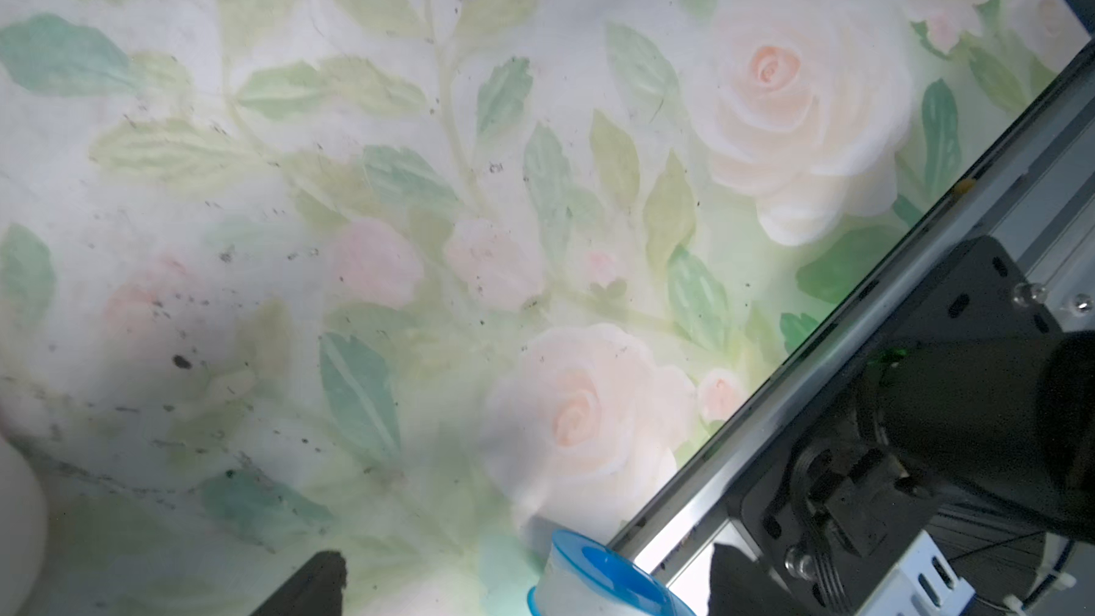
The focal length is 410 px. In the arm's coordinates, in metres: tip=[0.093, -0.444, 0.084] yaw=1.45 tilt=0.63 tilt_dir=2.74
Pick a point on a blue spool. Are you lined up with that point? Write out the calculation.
Blue spool: pixel (665, 609)
Spot straight below the gripper: (488, 477)
Gap right in the image ≈ 0.053 m
Gap up in the image ≈ -0.032 m
Image right, in the arm's axes = (cos(yaw), sin(yaw)) = (cos(1.45), sin(1.45)) = (0.121, 0.993)
Image up, in the arm's axes = (-sin(yaw), cos(yaw)) = (-0.993, 0.121)
Move = gap right * image right + gap up * image up = 0.053 * (0.121, 0.993) + (-0.032) * (-0.993, 0.121) = (0.038, 0.049) m
New position = tip + move = (0.093, -0.444) + (0.038, 0.049) = (0.131, -0.395) m
Length of the move = sqrt(0.038^2 + 0.049^2) = 0.062 m
Lined up (within 0.02 m)? 0.062 >= 0.02, so no
